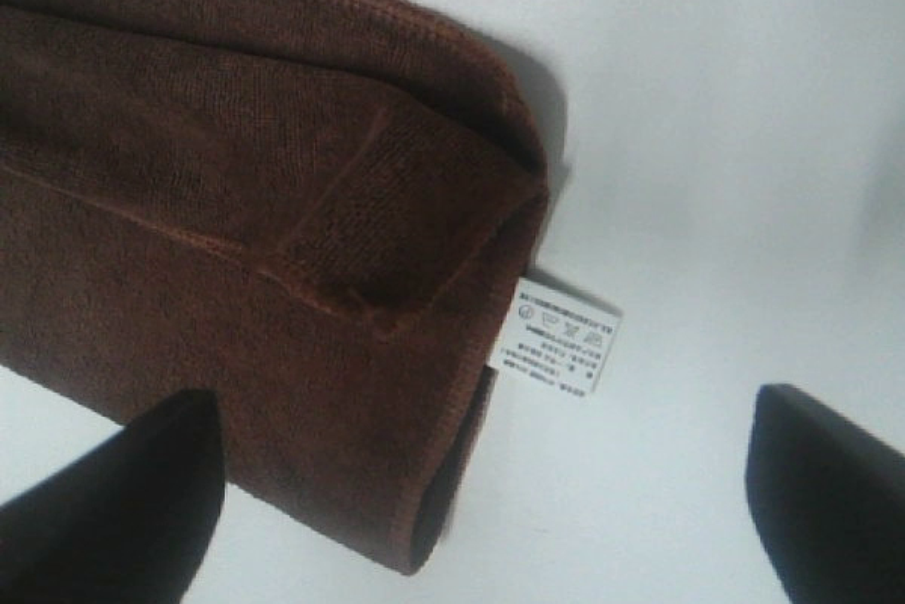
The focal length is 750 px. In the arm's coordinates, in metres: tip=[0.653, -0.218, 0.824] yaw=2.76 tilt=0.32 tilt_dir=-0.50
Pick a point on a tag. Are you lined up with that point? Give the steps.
Tag: pixel (554, 338)
Where the gripper would land: (575, 273)
Gap right in the picture ≈ -0.004 m
Gap up in the picture ≈ -0.019 m
Picture right, in the arm's axes = (cos(yaw), sin(yaw)) = (cos(2.76), sin(2.76)) = (-0.928, 0.372)
Picture up, in the arm's axes = (-sin(yaw), cos(yaw)) = (-0.372, -0.928)
Move = gap right × picture right + gap up × picture up = -0.004 × (-0.928, 0.372) + (-0.019) × (-0.372, -0.928) = (0.011, 0.016) m
Target = tip + move = (0.653, -0.218) + (0.011, 0.016) = (0.664, -0.202) m
Distance to move = √(0.011² + 0.016²) = 0.019 m
Lined up (within 0.02 m)? 0.019 < 0.02, so yes
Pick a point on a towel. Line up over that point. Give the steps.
Towel: pixel (273, 174)
Where the gripper would land: (575, 273)
Gap right in the picture ≈ -0.082 m
Gap up in the picture ≈ 0.020 m
Picture right, in the arm's axes = (cos(yaw), sin(yaw)) = (cos(2.76), sin(2.76)) = (-0.928, 0.372)
Picture up, in the arm's axes = (-sin(yaw), cos(yaw)) = (-0.372, -0.928)
Move = gap right × picture right + gap up × picture up = -0.082 × (-0.928, 0.372) + 0.020 × (-0.372, -0.928) = (0.069, -0.049) m
Target = tip + move = (0.653, -0.218) + (0.069, -0.049) = (0.722, -0.267) m
Distance to move = √(0.069² + (-0.049)²) = 0.085 m
Lined up already (within 0.02 m)? 0.085 ≥ 0.02, so no
